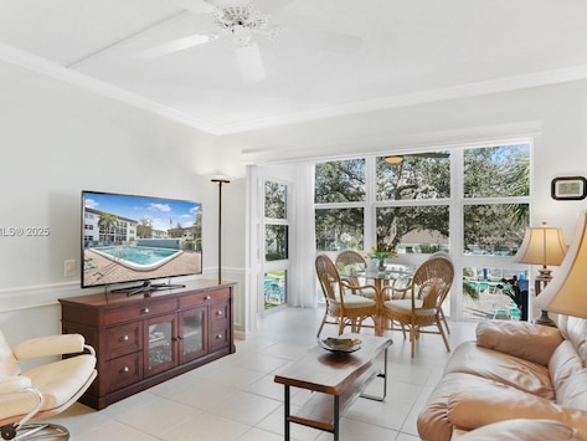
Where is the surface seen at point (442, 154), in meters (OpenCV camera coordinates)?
(2.14, -0.94, 5.43)

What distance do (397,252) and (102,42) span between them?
4566 millimetres

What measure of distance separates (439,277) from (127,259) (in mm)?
3199

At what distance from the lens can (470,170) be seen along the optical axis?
17.3 ft

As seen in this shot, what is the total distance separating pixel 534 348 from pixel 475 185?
3.18 m

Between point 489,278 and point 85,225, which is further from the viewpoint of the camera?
point 489,278

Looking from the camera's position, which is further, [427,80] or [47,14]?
[427,80]

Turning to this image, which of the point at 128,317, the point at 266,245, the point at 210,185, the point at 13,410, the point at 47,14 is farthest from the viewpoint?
the point at 266,245

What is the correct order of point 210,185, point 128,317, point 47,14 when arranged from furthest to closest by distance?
1. point 210,185
2. point 128,317
3. point 47,14

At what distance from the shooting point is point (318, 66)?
122 inches

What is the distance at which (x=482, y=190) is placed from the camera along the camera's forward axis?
5204 mm

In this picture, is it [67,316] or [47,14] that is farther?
[67,316]

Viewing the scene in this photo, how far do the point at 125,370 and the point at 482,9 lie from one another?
354 cm

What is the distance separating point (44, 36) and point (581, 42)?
3.79 metres

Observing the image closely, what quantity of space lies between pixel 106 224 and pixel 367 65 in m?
2.52

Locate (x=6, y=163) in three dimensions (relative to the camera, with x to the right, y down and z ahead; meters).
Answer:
(-2.11, -0.42, 2.74)

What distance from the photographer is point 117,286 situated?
345 centimetres

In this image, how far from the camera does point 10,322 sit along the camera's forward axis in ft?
8.99

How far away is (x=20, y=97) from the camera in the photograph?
283 cm

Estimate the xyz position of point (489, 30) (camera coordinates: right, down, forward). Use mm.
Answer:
(1322, -1277, 2577)

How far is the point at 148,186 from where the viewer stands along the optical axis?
385 centimetres

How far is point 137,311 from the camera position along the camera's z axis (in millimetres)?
2988

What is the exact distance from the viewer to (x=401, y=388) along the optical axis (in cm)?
309
